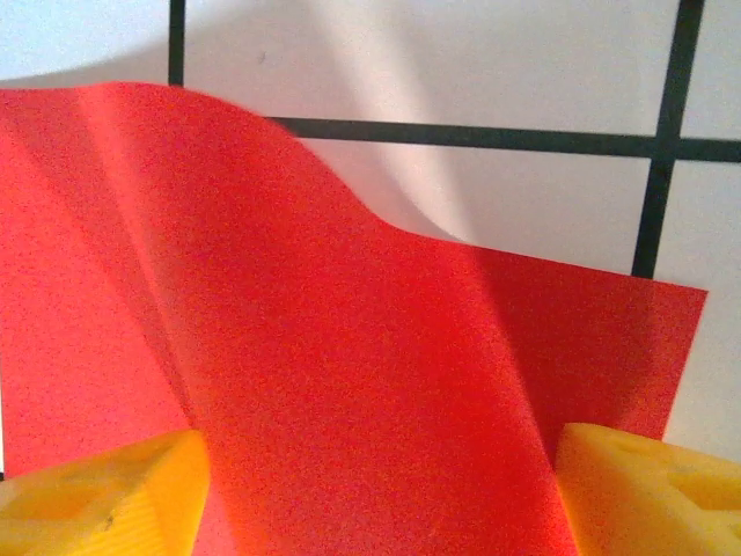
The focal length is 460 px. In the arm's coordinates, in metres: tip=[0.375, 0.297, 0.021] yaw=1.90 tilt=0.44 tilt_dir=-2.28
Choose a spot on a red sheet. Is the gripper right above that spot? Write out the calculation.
Red sheet: pixel (382, 379)
Going straight down, the gripper lands at: (387, 438)
Error right in the picture: about -0.001 m
Error up in the picture: about 0.014 m
Picture right, in the arm's axes = (cos(yaw), sin(yaw)) = (cos(1.90), sin(1.90)) = (-0.323, 0.946)
Picture up, in the arm's axes = (-sin(yaw), cos(yaw)) = (-0.946, -0.323)
Move = error right * picture right + error up * picture up = -0.001 * (-0.323, 0.946) + 0.014 * (-0.946, -0.323) = (-0.013, -0.005) m
New position = tip + move = (0.375, 0.297) + (-0.013, -0.005) = (0.362, 0.292) m
Distance to move = sqrt((-0.013)^2 + (-0.005)^2) = 0.014 m
Lined up (within 0.02 m)? 0.014 < 0.02, so yes
